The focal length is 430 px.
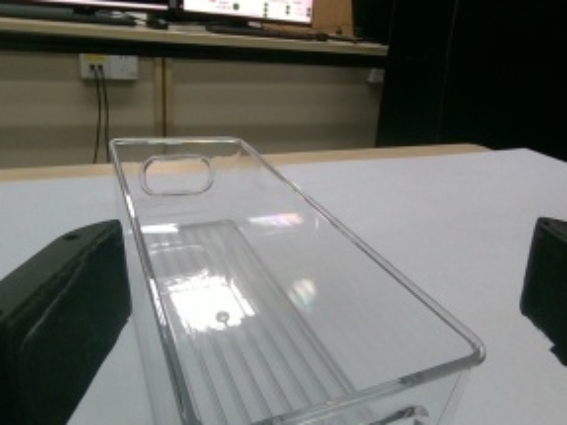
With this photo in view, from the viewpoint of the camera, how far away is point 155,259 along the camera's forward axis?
0.308m

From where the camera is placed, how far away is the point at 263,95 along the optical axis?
174.0cm

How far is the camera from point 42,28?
3.546ft

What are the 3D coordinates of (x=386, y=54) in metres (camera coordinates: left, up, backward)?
(-0.359, 0.553, -1.493)

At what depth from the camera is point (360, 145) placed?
83.19 inches

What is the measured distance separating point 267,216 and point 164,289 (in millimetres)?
85

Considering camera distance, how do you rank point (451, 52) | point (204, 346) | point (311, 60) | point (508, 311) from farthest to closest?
point (451, 52) → point (311, 60) → point (508, 311) → point (204, 346)

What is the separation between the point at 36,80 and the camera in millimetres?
1291

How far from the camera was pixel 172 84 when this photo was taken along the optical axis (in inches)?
60.52

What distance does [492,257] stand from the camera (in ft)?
1.190

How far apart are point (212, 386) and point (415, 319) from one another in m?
0.109

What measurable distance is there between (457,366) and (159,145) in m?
0.256

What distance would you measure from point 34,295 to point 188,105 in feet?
5.328

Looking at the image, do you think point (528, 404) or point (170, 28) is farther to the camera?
point (170, 28)

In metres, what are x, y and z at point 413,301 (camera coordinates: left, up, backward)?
(-0.051, -0.035, -0.168)

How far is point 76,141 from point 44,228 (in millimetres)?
1219

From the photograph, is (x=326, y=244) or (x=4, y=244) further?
(x=4, y=244)

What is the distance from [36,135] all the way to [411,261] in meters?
1.376

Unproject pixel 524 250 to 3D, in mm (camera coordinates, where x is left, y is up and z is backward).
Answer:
(-215, -33, -380)

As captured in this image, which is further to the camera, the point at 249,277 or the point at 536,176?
the point at 536,176

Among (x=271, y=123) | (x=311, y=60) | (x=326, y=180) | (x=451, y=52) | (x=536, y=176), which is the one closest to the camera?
(x=326, y=180)

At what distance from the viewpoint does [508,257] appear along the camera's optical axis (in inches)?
14.40

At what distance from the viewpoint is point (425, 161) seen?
23.28 inches
